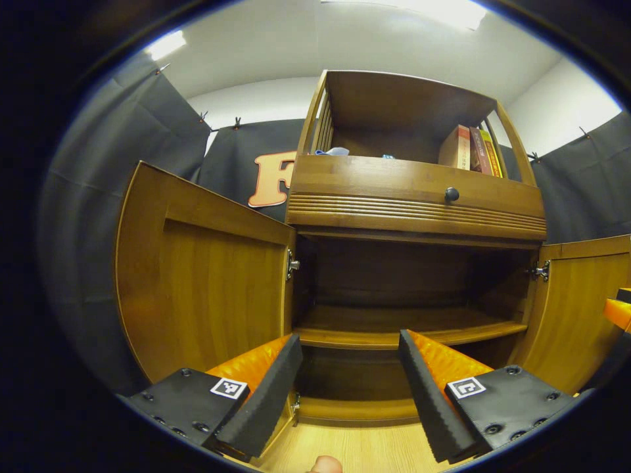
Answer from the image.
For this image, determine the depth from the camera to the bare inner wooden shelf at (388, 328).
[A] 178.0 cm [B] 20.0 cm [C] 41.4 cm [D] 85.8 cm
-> C
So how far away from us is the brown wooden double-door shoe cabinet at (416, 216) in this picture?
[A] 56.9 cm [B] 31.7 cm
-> B
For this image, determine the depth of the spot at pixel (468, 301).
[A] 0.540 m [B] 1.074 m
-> A
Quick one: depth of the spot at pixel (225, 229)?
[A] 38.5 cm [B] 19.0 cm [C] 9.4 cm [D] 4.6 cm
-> B
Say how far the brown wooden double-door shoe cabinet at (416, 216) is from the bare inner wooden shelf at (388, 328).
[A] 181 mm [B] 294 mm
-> B
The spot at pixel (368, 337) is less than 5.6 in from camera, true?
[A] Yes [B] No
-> B
